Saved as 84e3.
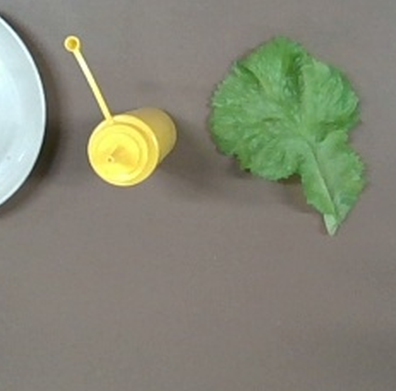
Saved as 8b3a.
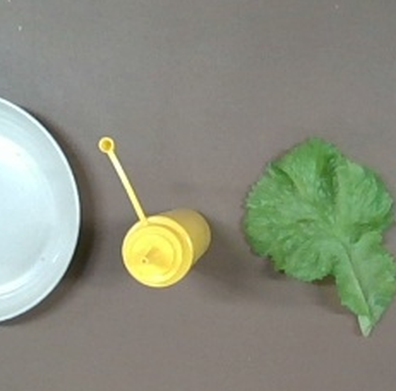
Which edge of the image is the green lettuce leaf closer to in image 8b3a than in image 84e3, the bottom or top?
bottom
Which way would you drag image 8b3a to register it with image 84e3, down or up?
up
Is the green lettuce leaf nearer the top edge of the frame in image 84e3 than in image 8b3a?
yes
